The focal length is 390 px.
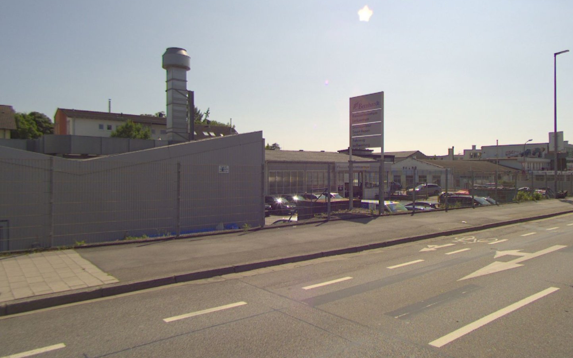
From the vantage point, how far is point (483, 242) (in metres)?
9.38

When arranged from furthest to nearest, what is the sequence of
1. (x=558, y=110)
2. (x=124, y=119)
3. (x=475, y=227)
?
(x=124, y=119), (x=558, y=110), (x=475, y=227)

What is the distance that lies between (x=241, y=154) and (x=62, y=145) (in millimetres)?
8372

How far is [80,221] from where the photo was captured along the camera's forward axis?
40.7ft

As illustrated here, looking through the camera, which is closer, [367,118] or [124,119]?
[367,118]

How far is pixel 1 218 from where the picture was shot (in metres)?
11.2

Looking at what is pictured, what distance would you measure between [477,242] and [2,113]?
226 feet

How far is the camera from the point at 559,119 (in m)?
24.7

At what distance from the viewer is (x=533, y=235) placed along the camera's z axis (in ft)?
33.9

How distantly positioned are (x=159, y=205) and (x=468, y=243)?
9.90 meters

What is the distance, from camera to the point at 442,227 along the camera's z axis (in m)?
11.4

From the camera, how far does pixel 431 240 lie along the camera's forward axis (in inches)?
387

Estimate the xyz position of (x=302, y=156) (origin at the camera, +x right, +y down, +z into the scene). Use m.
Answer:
(2.02, -2.66, 48.03)

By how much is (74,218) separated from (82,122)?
58.1 metres

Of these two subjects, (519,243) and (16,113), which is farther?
(16,113)

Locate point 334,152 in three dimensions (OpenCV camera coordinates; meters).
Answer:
(7.39, -3.91, 59.36)

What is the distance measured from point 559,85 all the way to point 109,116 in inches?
2510

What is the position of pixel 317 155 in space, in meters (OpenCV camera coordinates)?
(4.01, -2.96, 51.27)

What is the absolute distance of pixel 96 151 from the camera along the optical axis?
1870 centimetres

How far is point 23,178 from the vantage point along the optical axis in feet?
37.7

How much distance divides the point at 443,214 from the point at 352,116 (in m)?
5.06

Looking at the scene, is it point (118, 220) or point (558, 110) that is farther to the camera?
point (558, 110)

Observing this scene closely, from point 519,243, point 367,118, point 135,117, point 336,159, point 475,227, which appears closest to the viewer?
point 519,243
